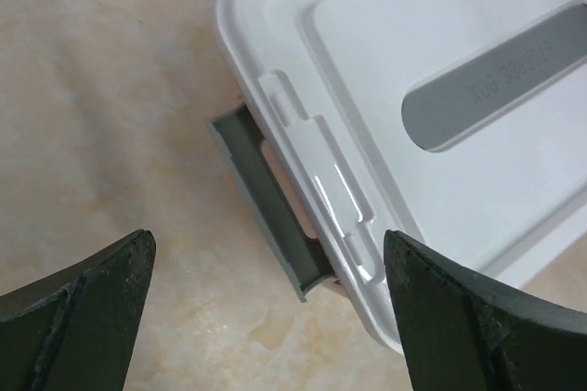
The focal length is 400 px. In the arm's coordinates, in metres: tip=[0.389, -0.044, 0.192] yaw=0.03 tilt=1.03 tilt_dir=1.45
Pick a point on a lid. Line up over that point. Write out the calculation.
Lid: at (447, 83)
Where the gripper would land: (212, 245)
Offset right in the image ≈ 0.102 m
Offset up in the image ≈ 0.083 m
Image right, in the arm's axes = (cos(yaw), sin(yaw)) = (cos(0.03), sin(0.03)) = (1.000, 0.030)
Image up, in the arm's axes = (-sin(yaw), cos(yaw)) = (-0.030, 1.000)
Move = offset right × image right + offset up × image up = 0.102 × (1.000, 0.030) + 0.083 × (-0.030, 1.000) = (0.100, 0.086) m
New position = tip + move = (0.389, -0.044) + (0.100, 0.086) = (0.489, 0.042) m
Length of the move = √(0.100² + 0.086²) = 0.132 m
Lined up to begin with (within 0.02 m)? 0.132 ≥ 0.02, so no
